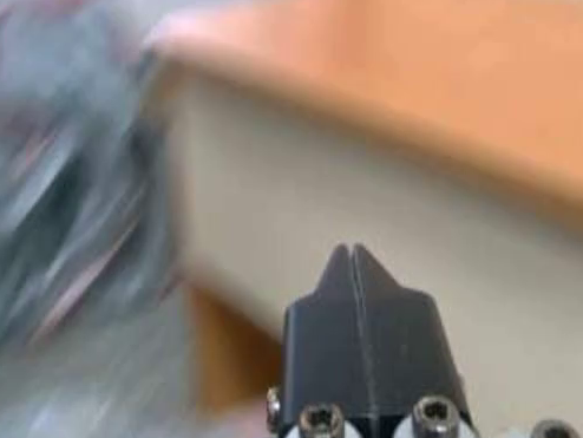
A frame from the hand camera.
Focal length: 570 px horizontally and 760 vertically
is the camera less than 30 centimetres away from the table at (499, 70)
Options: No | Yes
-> No
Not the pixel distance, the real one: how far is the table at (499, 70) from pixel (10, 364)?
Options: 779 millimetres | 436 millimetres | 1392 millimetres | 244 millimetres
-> 779 millimetres
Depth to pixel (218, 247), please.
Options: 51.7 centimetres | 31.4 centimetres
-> 51.7 centimetres
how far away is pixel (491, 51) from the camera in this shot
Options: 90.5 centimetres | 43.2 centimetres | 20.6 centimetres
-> 43.2 centimetres
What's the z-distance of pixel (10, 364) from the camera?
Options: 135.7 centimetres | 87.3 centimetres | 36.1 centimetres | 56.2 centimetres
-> 87.3 centimetres
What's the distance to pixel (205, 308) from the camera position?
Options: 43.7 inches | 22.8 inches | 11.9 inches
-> 22.8 inches
